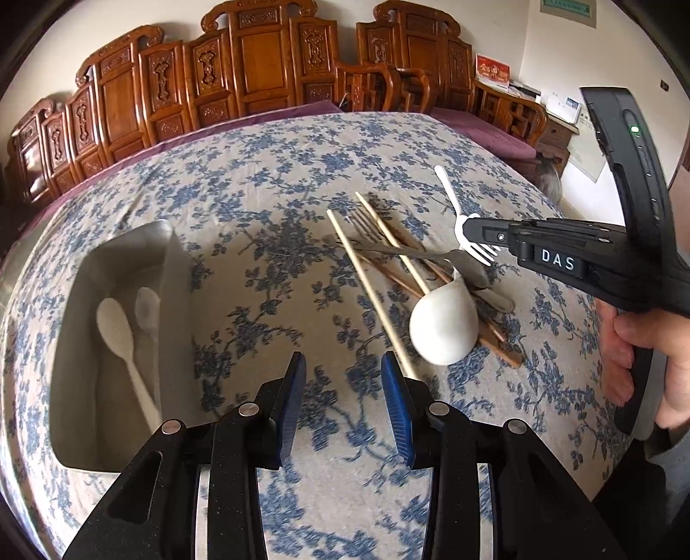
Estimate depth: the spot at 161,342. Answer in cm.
approximately 12.7 centimetres
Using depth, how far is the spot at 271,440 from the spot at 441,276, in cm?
approximately 20.0 centimetres
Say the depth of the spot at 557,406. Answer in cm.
approximately 15.1 centimetres
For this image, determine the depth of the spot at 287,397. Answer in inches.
approximately 3.3 inches
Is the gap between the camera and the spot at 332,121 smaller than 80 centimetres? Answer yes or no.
yes
